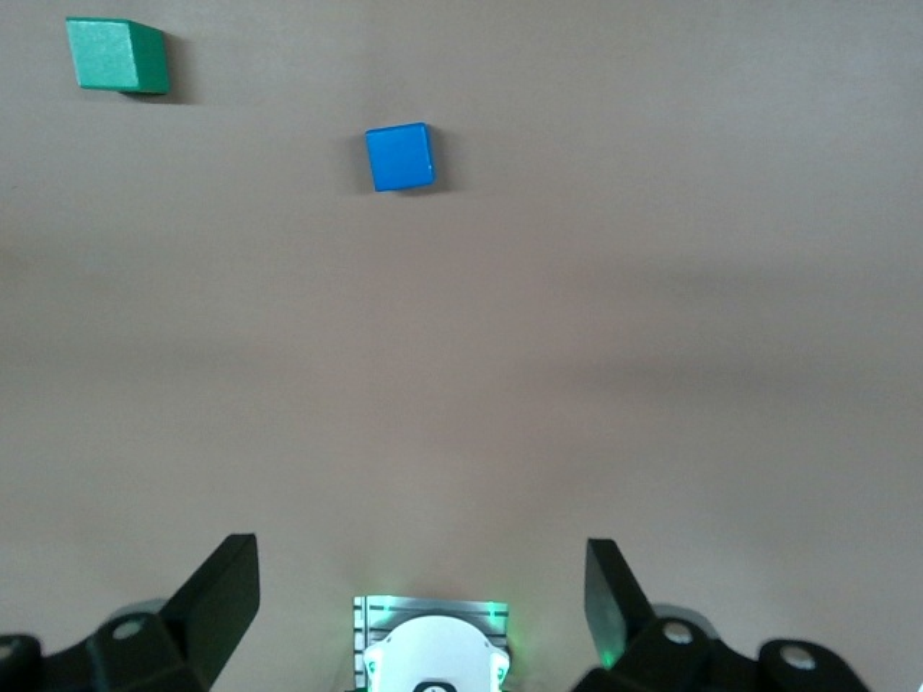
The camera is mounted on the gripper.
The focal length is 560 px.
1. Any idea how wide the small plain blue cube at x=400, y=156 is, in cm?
5.4 cm.
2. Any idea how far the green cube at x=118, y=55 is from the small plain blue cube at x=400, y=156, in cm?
23.0 cm.
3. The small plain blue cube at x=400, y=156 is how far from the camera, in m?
0.462 m.
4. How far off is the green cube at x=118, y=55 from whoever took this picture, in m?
0.432 m.
